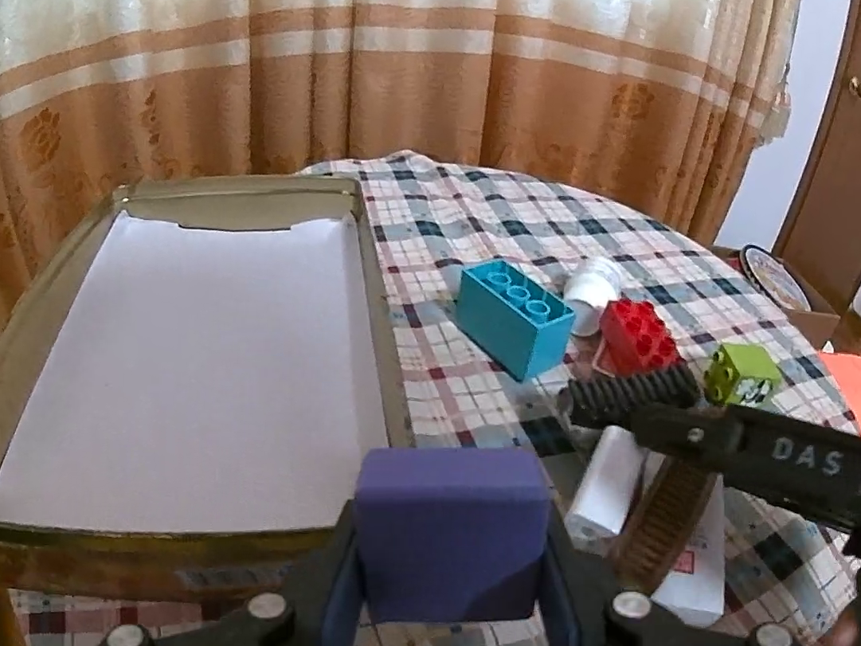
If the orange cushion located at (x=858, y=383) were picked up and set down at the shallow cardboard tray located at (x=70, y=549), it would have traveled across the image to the left.
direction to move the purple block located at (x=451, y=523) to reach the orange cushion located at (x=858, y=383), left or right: right
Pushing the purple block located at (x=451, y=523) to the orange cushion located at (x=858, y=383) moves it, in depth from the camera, farther
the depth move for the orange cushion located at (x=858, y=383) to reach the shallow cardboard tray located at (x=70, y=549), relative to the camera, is closer
